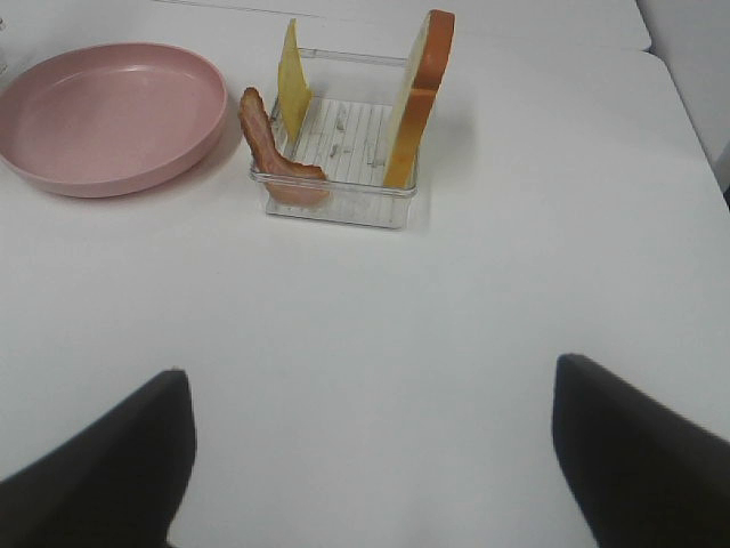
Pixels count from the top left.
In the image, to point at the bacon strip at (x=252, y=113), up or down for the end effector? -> The answer is up.
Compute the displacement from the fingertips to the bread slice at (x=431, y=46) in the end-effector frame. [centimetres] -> It's 5.6 cm to the right, 6.4 cm up and 34.2 cm forward.
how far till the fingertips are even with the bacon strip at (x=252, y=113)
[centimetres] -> 34.6 cm in the pointing direction.
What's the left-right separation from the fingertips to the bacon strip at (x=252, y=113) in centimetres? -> Best guess: 7.8 cm to the left.
